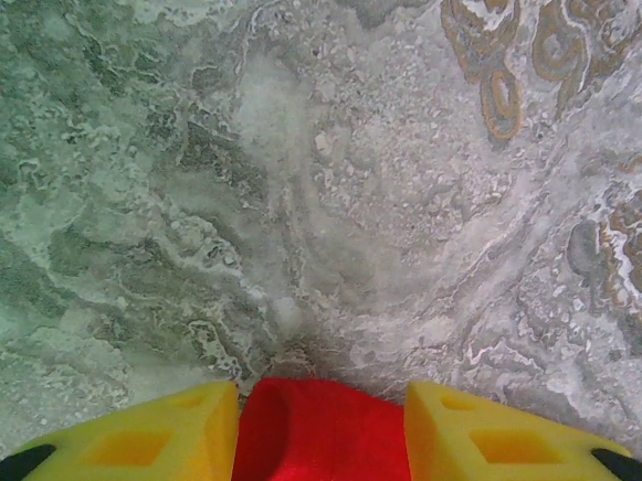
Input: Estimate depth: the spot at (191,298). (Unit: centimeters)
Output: I'd say 9.8 cm.
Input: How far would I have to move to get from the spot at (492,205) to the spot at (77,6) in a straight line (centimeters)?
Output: About 10.1 cm, straight-line.
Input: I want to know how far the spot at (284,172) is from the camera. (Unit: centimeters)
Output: The depth is 9.7 cm.
